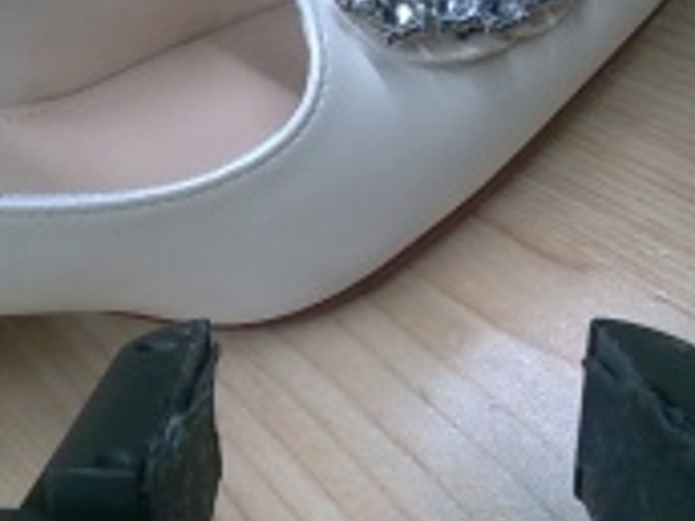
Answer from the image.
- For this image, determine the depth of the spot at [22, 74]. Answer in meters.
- 0.179 metres.
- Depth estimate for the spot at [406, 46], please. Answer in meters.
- 0.143 metres.
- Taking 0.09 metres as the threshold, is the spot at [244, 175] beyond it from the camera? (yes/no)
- Yes.
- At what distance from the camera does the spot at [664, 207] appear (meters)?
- 0.150 metres.
